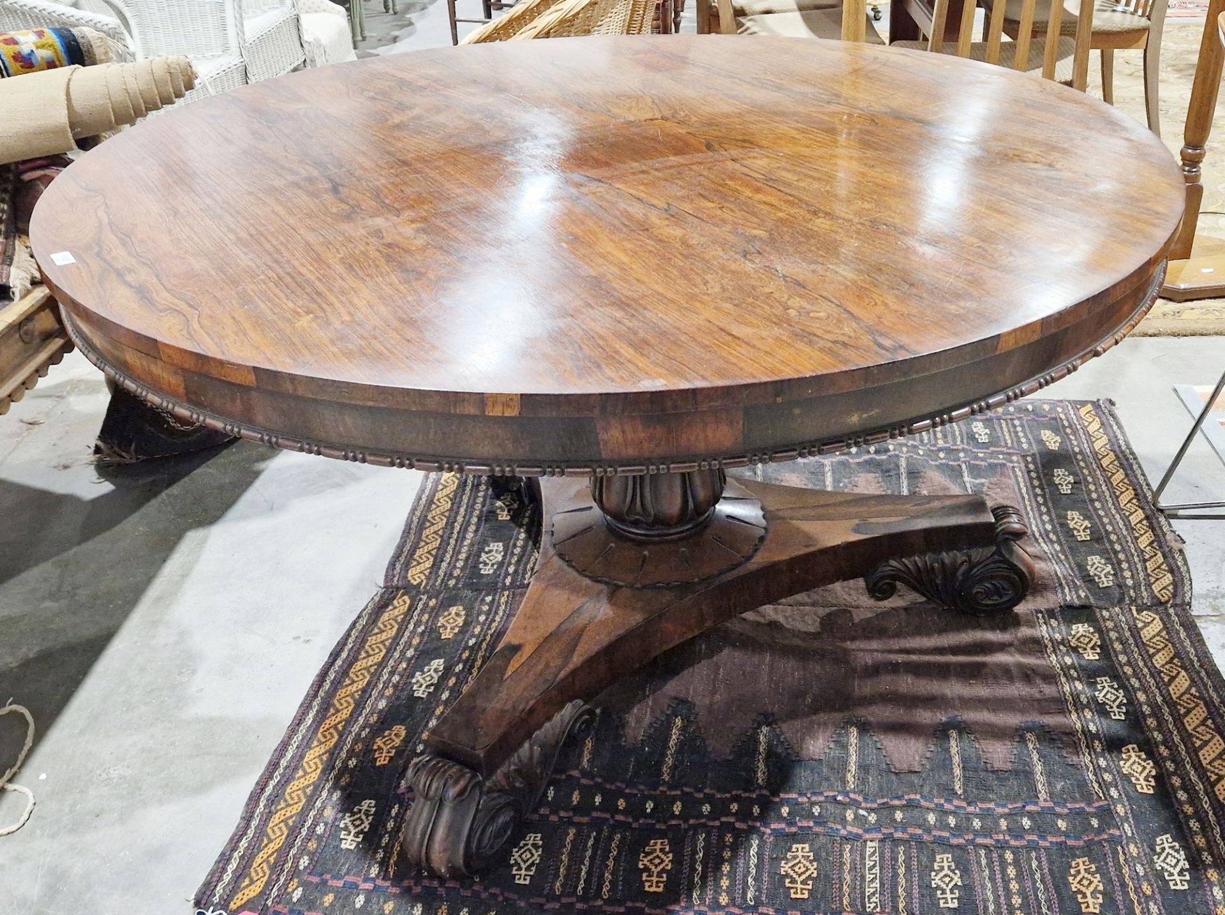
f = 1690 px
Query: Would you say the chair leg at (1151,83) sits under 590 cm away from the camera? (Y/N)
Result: Y
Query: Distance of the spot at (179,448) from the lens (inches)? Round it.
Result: It's 124 in away.
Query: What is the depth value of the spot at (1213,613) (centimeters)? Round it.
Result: Estimated at 261 cm.
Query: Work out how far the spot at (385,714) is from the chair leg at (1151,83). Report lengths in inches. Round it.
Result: 90 in or so.
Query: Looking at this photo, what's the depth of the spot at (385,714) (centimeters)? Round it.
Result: Roughly 248 cm.
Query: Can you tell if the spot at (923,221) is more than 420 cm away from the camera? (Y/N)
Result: N
